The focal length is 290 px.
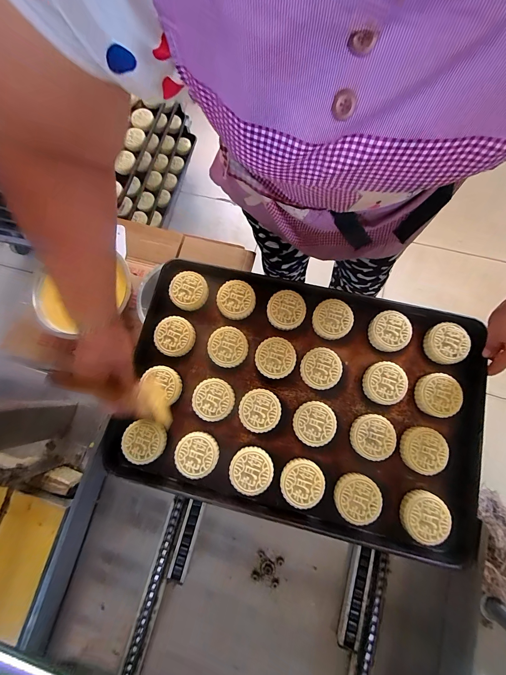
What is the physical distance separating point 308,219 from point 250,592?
621 millimetres

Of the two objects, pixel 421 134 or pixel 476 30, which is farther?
pixel 421 134

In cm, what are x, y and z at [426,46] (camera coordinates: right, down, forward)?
(9.6, -16.0, 15.9)

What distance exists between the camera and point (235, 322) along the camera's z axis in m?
0.547

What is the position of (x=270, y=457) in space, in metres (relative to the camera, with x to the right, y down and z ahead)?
(0.030, 0.202, 0.483)

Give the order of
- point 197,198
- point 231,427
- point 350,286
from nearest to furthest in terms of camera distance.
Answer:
point 231,427
point 350,286
point 197,198

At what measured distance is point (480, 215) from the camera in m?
1.310

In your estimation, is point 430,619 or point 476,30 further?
point 430,619

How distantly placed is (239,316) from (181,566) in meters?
0.427

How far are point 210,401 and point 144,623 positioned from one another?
0.362 m

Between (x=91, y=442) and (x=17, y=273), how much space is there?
1.542m

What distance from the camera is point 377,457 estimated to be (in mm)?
464

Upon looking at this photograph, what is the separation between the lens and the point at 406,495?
0.470m

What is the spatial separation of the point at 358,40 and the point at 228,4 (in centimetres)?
7.6

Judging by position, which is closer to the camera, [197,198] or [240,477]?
[240,477]

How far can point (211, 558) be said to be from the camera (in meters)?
0.496

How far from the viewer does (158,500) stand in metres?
0.508

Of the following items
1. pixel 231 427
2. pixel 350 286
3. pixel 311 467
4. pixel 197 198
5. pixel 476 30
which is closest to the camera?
pixel 476 30

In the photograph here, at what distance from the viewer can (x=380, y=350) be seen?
517 mm

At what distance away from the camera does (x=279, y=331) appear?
538 mm

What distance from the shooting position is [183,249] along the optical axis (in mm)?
770

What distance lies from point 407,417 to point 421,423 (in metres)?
0.022

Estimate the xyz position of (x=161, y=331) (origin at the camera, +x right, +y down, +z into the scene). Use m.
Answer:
(-0.165, -0.011, 0.522)
